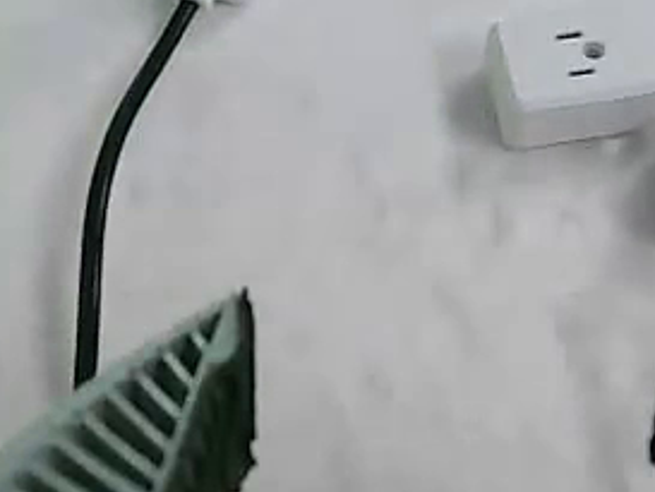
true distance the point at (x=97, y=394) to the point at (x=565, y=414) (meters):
0.172
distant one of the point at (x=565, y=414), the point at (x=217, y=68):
point at (x=217, y=68)
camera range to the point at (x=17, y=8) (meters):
0.308
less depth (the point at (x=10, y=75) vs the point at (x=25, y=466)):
point at (x=25, y=466)
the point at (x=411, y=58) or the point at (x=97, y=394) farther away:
point at (x=411, y=58)
